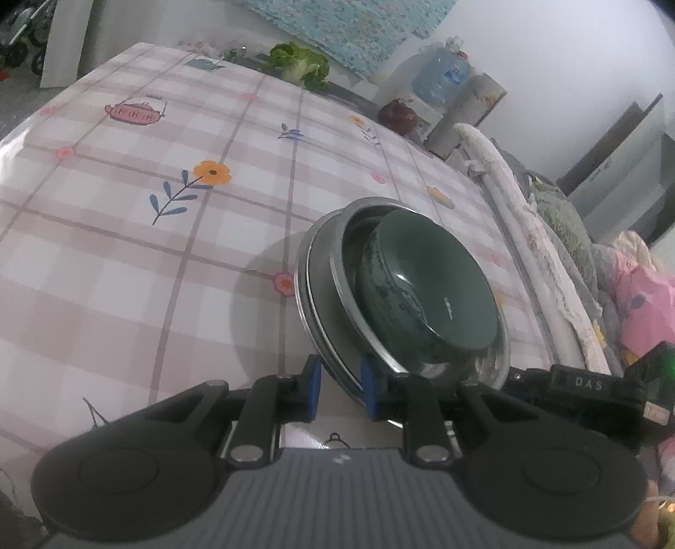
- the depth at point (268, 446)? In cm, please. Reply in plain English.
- Around 6 centimeters.
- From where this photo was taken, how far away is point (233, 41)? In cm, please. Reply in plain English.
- About 146 centimeters from the camera.
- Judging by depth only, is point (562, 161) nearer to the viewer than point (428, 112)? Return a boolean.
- False
